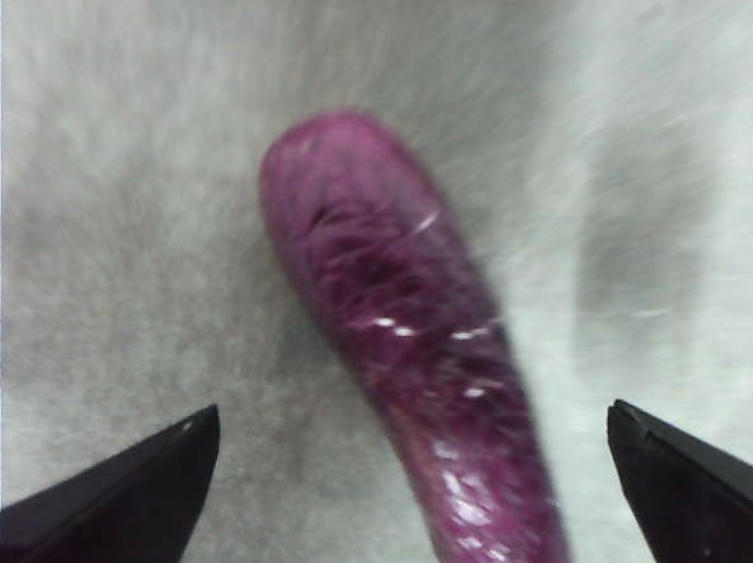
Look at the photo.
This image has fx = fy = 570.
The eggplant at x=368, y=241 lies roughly 0.044 metres from the fingertips.
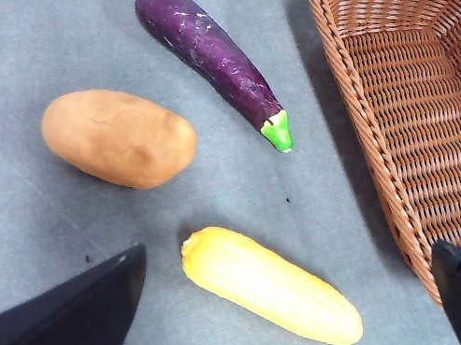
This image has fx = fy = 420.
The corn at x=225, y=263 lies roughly 0.143 metres from the fingertips.
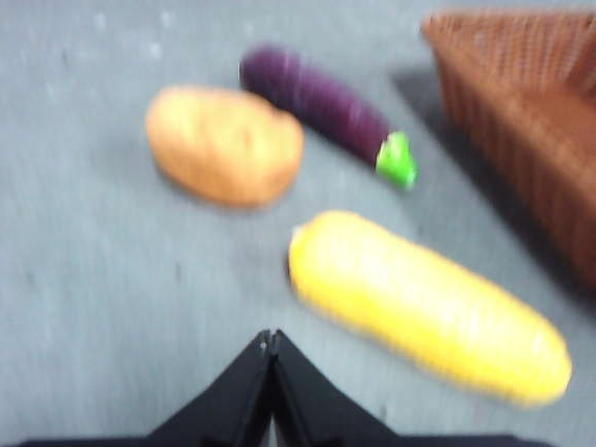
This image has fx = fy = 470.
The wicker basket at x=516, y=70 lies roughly 0.394 metres from the fingertips.
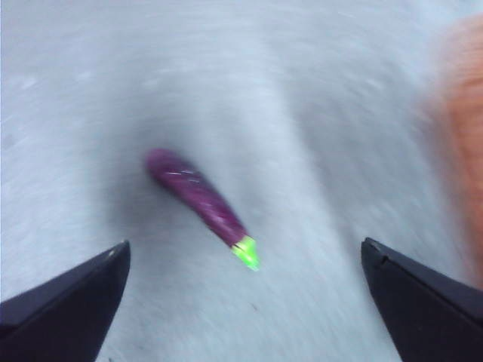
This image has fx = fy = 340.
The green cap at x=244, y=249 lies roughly 0.243 metres from the fingertips.
